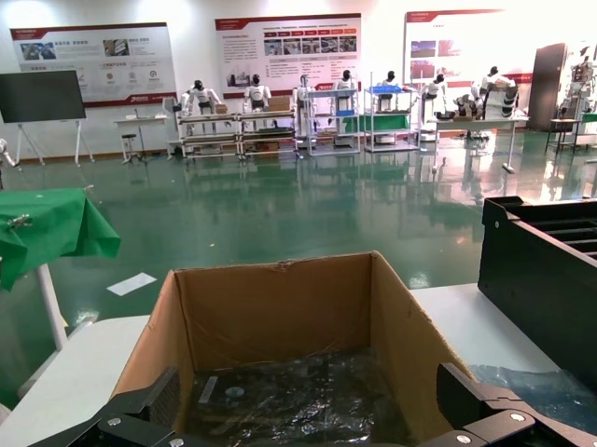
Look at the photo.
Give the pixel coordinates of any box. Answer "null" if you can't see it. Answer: (280,313)
